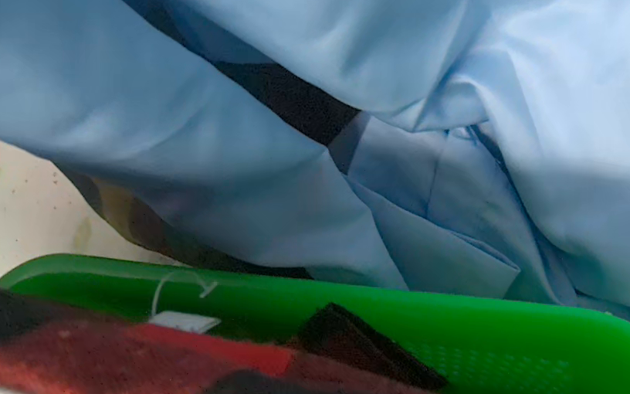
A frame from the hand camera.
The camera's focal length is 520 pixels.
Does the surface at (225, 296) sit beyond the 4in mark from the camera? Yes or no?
yes
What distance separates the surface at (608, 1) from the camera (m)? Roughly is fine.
0.18m
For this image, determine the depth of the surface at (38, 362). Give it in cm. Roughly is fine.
10cm
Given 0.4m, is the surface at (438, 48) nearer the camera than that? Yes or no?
yes
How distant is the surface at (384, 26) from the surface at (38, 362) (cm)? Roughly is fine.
14cm
